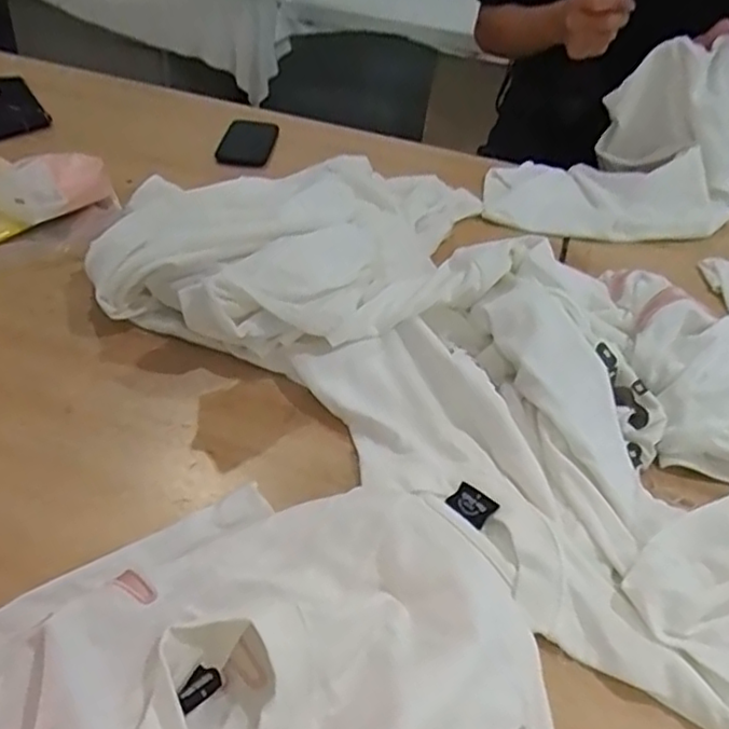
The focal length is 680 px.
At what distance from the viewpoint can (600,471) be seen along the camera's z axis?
0.56m

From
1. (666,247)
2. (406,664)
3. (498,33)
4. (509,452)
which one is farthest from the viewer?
(498,33)

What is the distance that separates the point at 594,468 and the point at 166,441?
36.4cm

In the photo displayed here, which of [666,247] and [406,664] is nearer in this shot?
[406,664]

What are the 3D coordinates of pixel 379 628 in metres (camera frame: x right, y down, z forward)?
(0.010, 0.179, 0.454)

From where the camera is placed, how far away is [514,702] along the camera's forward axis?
0.43 metres

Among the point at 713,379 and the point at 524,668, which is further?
the point at 713,379

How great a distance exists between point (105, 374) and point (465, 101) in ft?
4.71

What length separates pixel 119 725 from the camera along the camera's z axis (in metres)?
0.37

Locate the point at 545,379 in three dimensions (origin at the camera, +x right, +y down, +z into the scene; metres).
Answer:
(0.155, 0.013, 0.598)

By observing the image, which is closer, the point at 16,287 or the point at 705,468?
the point at 705,468

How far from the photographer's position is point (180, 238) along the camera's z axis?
2.203 ft

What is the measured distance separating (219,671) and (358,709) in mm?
93

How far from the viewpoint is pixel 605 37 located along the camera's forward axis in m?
1.01

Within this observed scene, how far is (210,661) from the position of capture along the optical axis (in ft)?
1.38

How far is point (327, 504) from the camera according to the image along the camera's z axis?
509mm

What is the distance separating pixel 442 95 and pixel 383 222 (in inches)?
44.07

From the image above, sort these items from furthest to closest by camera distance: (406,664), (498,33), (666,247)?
(498,33) → (666,247) → (406,664)

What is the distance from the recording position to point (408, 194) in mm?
921

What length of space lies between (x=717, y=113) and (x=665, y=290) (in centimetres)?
50.9

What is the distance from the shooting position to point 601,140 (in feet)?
3.77

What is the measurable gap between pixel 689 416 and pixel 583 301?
14.3 cm

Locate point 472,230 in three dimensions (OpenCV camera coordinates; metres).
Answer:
(0.143, -0.177, 0.931)
